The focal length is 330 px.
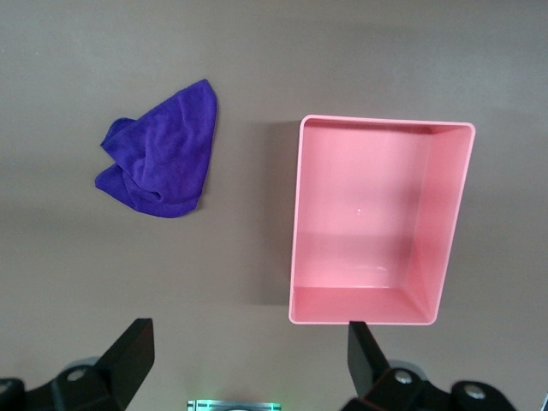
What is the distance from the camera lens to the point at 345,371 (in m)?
0.678

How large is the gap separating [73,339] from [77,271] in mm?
149

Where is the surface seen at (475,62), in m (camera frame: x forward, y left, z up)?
(0.516, -0.314, 0.228)

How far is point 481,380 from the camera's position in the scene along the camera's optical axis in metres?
0.698

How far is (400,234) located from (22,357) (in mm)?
757

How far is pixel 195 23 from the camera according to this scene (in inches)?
19.17

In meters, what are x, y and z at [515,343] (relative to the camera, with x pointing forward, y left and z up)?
(0.674, -0.491, -0.281)

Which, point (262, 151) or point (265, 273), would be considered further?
point (265, 273)

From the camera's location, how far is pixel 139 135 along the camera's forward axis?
1.712 feet

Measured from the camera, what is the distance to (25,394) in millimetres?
104

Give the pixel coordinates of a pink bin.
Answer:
[299,223]

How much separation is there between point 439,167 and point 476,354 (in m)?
0.428

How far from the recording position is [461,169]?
468 mm

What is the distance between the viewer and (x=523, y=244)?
2.004ft

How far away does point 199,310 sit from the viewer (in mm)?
624

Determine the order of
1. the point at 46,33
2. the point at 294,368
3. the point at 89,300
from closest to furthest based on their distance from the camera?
the point at 46,33 < the point at 89,300 < the point at 294,368

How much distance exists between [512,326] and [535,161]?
0.335 m

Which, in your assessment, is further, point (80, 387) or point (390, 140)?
point (390, 140)
